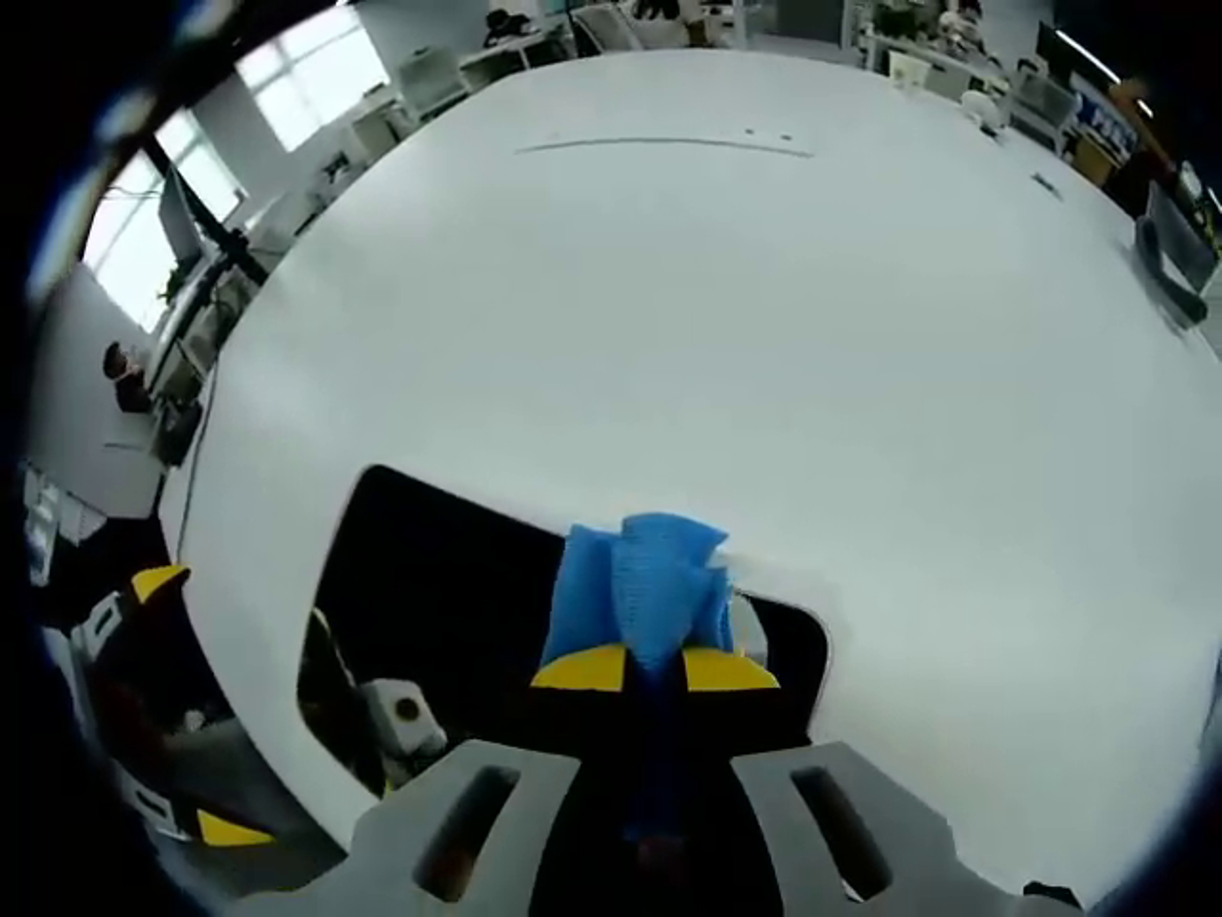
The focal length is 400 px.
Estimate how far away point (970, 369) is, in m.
0.151
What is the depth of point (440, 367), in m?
0.206
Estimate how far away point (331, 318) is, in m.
0.265
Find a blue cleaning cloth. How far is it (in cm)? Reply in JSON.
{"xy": [638, 587], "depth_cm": 11.1}
